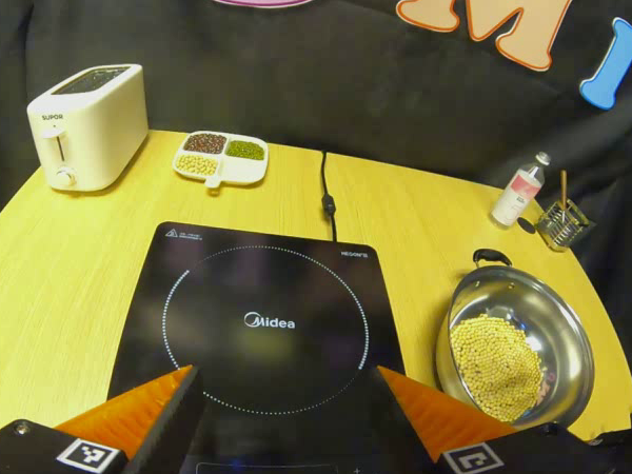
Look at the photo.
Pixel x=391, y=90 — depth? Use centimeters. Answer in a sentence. Pixel x=391, y=90 appears at a camera distance of 55.8 cm.
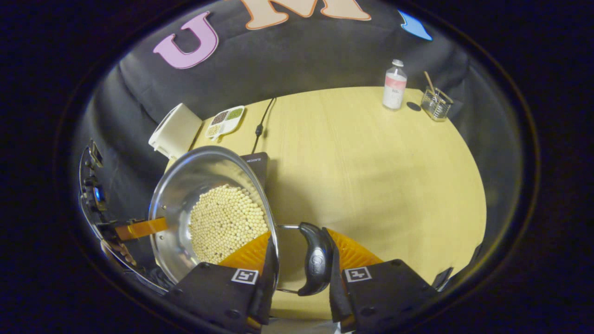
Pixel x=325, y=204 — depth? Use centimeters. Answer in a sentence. Pixel x=325, y=204 appears at a camera distance of 28.6 cm.
